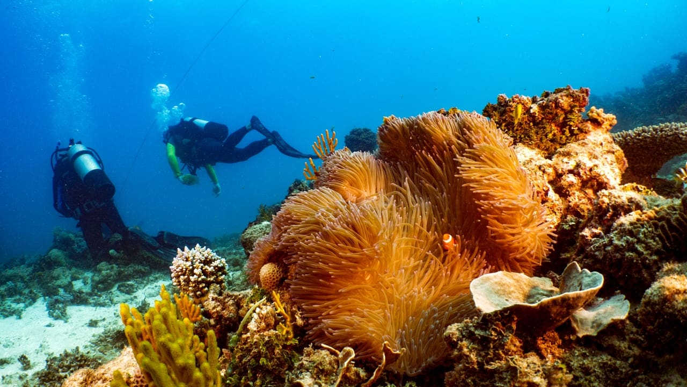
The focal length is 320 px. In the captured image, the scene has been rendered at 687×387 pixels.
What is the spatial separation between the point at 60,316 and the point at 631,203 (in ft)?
37.8

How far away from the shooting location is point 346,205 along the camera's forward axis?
9.29ft

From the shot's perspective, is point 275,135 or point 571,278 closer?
point 571,278

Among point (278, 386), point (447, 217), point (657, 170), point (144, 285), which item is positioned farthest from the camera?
point (144, 285)

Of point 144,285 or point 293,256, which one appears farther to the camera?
point 144,285

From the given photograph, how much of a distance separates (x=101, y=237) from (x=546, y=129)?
45.4ft

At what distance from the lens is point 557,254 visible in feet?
9.13

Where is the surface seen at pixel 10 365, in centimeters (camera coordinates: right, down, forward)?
(-664, 343, 634)

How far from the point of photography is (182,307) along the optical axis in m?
3.37

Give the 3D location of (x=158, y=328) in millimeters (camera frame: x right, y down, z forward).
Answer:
(-1150, 840, 1979)

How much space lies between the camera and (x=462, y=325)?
5.83ft

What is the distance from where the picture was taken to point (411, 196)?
301 centimetres

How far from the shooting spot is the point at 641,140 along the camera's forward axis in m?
3.87

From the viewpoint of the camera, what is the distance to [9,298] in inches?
395

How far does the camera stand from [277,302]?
2777mm

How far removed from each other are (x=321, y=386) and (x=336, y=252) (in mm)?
895

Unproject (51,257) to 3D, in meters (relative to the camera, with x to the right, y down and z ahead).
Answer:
(-11.33, 2.47, 12.36)

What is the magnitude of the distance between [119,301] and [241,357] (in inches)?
352

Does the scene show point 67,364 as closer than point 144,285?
Yes

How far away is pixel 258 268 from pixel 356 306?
1.36m

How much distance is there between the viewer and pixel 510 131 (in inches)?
145

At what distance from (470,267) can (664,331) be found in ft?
3.92

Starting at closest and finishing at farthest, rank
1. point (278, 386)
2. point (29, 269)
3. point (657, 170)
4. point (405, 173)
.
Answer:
point (278, 386) → point (405, 173) → point (657, 170) → point (29, 269)
